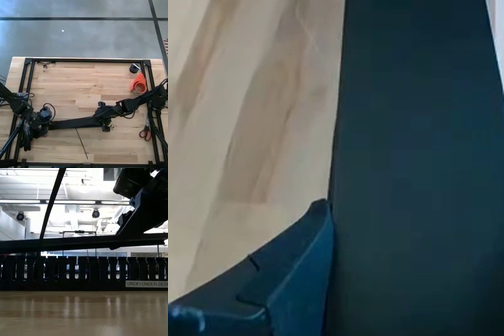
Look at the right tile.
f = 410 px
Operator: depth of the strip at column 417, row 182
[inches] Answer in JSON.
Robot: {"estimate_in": 3.8}
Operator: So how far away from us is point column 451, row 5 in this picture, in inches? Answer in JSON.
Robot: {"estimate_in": 4.7}
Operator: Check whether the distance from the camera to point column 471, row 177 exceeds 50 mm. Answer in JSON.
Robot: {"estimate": true}
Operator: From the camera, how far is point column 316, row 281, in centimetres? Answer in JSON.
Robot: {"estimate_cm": 8.3}
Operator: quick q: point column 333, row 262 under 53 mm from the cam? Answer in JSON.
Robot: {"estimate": false}
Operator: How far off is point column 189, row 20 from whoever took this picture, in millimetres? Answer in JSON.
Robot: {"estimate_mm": 262}
